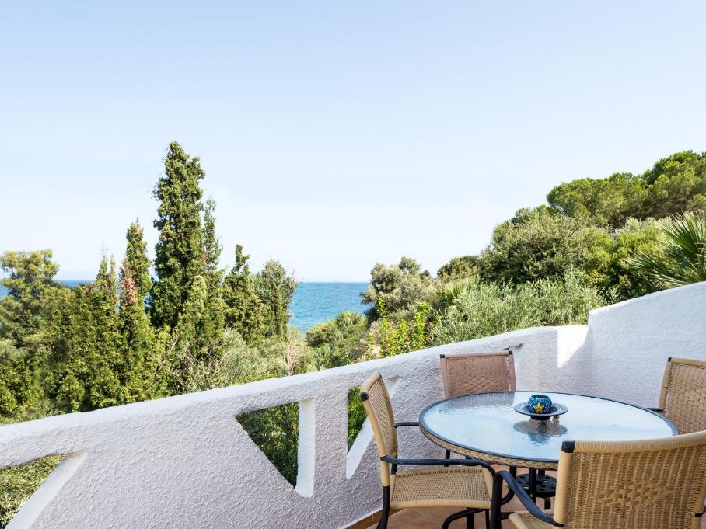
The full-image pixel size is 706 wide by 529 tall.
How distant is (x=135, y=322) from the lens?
18372mm

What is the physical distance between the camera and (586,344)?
4.25 meters

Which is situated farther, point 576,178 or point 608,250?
point 576,178

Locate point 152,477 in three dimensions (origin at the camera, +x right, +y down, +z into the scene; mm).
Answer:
(-715, 759, 1908)

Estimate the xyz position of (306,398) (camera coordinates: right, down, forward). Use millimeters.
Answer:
(-205, 598, 2362)

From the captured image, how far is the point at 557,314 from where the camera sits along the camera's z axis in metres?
8.03

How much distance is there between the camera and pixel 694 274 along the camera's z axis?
525cm

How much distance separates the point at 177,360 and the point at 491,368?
17.5 meters

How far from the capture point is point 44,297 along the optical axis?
95.0 feet

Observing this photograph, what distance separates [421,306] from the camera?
896cm

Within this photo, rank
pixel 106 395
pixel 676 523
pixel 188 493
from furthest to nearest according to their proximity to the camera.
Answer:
pixel 106 395 > pixel 188 493 > pixel 676 523

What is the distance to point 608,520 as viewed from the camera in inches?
56.1

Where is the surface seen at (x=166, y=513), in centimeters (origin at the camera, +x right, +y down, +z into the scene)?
(-68, 91, 196)

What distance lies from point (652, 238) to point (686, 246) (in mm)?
6607

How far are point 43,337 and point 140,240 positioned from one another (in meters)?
5.60

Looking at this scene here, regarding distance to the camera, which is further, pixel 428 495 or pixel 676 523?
pixel 428 495

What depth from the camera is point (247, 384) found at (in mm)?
2228

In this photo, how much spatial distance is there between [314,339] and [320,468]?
85.0 feet

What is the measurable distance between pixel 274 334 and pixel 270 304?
9.02 feet

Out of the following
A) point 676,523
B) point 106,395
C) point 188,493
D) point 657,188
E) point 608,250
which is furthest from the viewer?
point 657,188

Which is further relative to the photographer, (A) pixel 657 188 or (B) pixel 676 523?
(A) pixel 657 188

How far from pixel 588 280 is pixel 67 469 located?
10813 millimetres

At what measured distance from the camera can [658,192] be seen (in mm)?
22022
